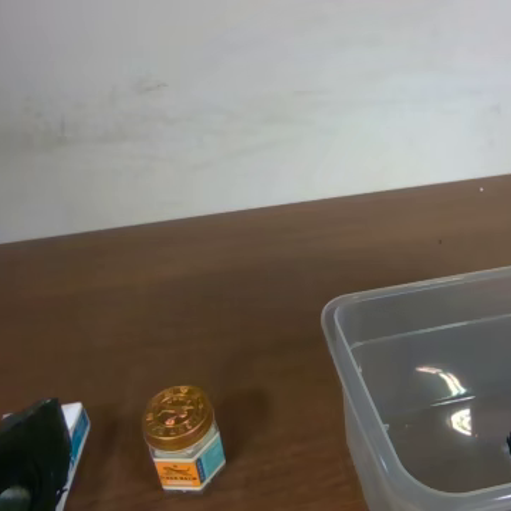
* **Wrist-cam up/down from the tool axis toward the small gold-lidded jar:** Down.
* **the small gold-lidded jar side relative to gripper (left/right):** Left.
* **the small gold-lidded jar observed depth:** 246 mm.
